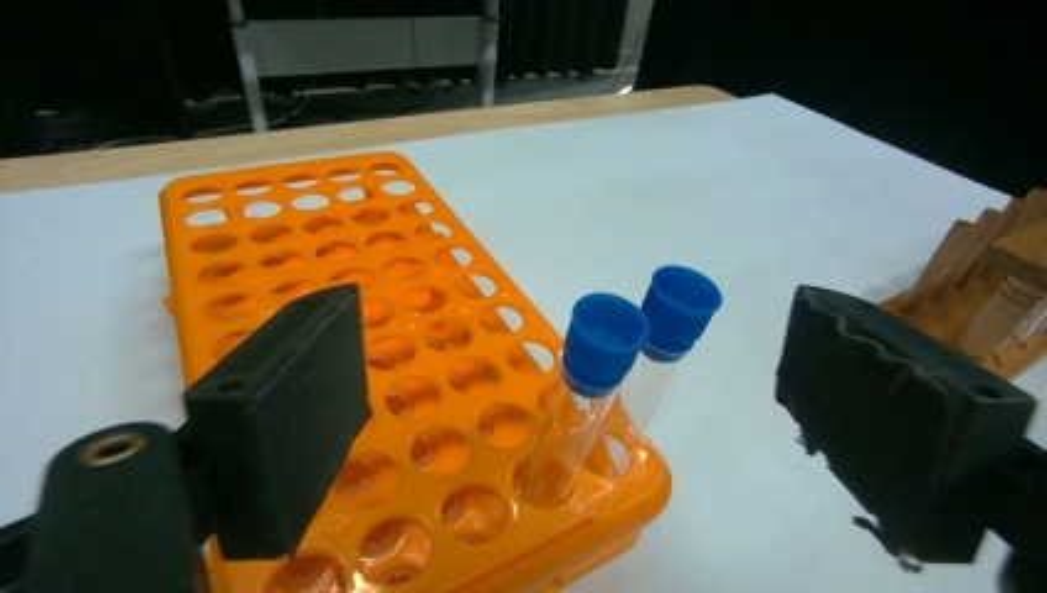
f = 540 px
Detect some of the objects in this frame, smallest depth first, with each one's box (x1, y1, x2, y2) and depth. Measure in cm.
1. test tube with blue cap: [521, 294, 649, 507], 11.1 cm
2. test tube with blue cap: [620, 264, 724, 432], 12.4 cm
3. orange test tube rack: [161, 153, 672, 593], 19.2 cm
4. wooden test tube rack: [882, 190, 1047, 378], 32.4 cm
5. white metal frame: [227, 0, 499, 131], 150.7 cm

